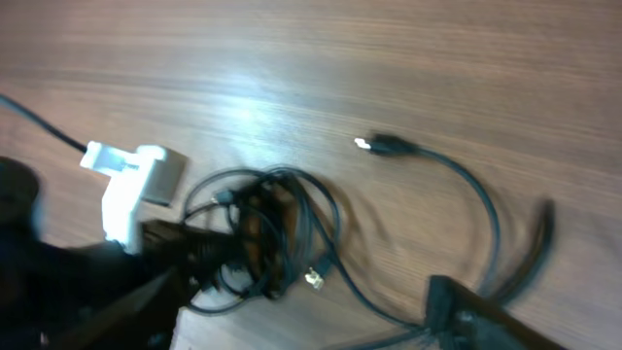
the small plug at (385, 145) left/right of gripper - Right
